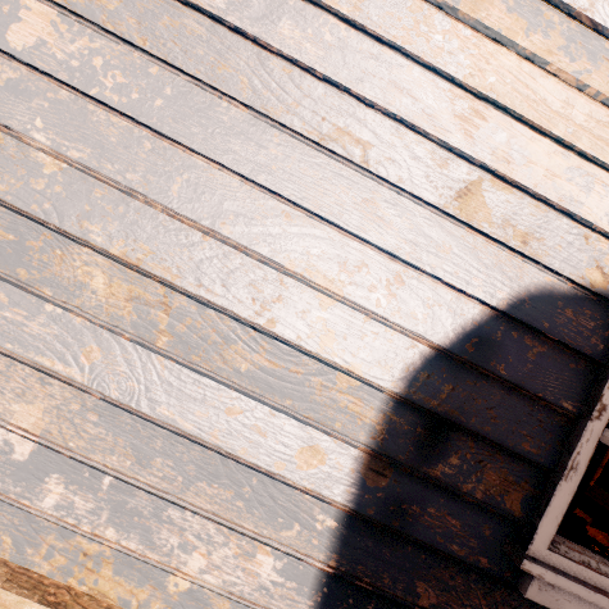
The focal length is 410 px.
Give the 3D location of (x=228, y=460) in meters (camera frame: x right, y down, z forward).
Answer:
(-0.26, 0.53, 1.43)

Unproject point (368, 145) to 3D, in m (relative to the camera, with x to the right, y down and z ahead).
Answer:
(0.22, -0.55, 1.38)

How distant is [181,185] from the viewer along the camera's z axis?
1.34 meters

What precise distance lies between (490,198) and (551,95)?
0.43 metres

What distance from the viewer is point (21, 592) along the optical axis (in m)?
1.31

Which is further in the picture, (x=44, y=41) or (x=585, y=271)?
(x=585, y=271)

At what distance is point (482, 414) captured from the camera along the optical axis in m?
1.47

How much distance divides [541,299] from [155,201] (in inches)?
54.3

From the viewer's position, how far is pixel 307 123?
135cm

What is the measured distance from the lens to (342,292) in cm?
140

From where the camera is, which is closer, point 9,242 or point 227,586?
point 9,242

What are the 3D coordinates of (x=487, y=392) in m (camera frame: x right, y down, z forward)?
(0.65, 0.31, 1.47)

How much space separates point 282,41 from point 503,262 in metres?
1.07

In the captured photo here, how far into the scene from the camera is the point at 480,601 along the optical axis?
4.98 ft

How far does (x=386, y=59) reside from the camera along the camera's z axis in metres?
1.37

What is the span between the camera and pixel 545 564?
57.4 inches

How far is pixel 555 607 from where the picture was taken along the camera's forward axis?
1.48m

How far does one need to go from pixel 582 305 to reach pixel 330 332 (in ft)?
3.05

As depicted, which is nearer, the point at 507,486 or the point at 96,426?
the point at 96,426

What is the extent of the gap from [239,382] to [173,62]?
1078mm

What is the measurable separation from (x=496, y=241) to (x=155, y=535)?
5.04ft
